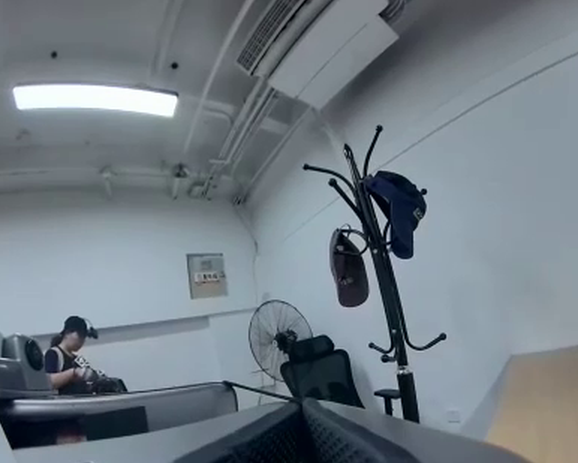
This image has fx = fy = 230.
### In the actual world, the rack at pixel (388, 294) is how far from point (420, 224) in m? No need to be exact. Answer in a sentence.
The actual distance between the rack at pixel (388, 294) and point (420, 224) is close to 1.0 m.

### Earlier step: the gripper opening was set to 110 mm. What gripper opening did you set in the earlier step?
110 mm

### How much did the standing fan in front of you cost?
I can't tell the fan's price from this photo.

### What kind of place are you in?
An indoor room, like an office or workshop

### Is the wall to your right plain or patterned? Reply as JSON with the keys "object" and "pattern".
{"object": "wall", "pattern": "plain"}

